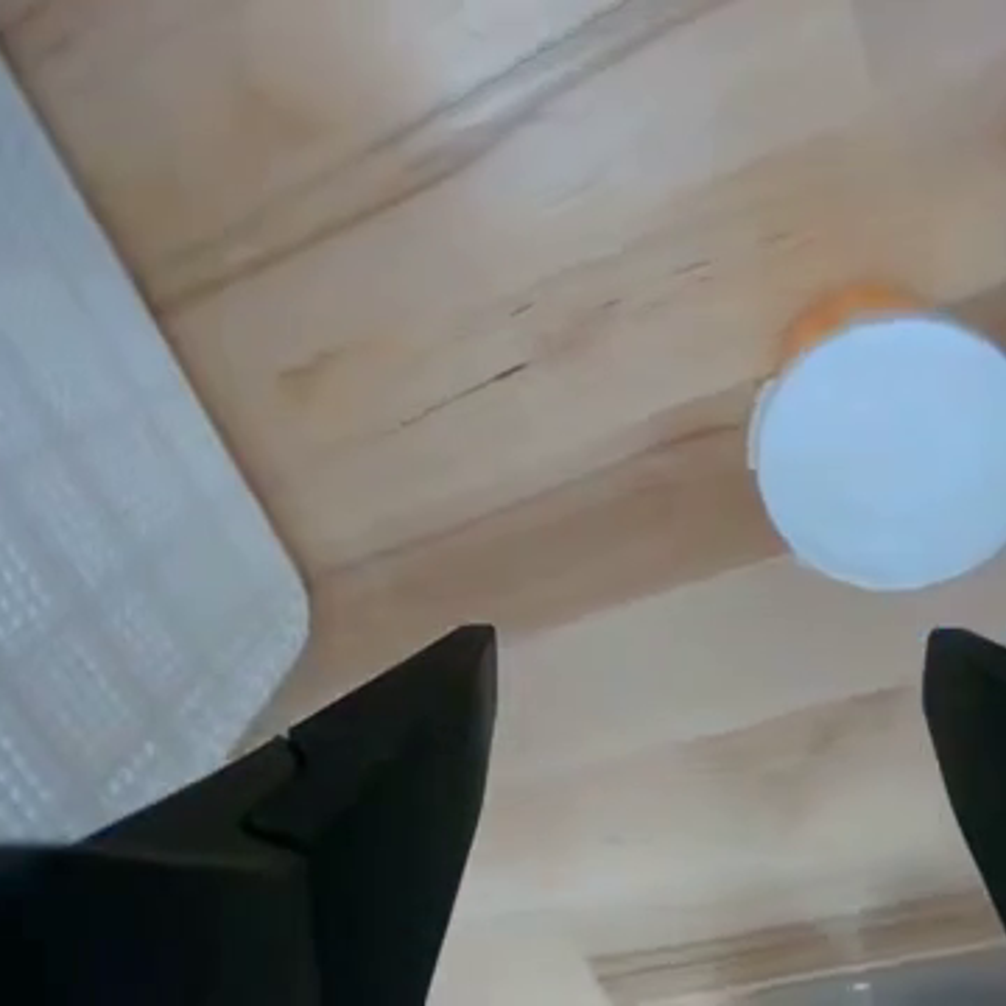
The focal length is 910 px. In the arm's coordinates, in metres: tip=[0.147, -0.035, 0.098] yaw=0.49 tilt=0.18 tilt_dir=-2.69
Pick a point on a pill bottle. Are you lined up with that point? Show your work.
Pill bottle: at (901, 445)
Spot straight below the gripper: (744, 518)
Error right in the picture ≈ 0.025 m
Error up in the picture ≈ 0.014 m
Picture right, in the arm's axes = (cos(yaw), sin(yaw)) = (cos(0.49), sin(0.49)) = (0.882, 0.471)
Picture up, in the arm's axes = (-sin(yaw), cos(yaw)) = (-0.471, 0.882)
Move = error right × picture right + error up × picture up = 0.025 × (0.882, 0.471) + 0.014 × (-0.471, 0.882) = (0.015, 0.024) m
Goal = tip + move = (0.147, -0.035) + (0.015, 0.024) = (0.162, -0.011) m
Distance to move = √(0.015² + 0.024²) = 0.028 m
Lined up (within 0.02 m)? 0.028 ≥ 0.02, so no
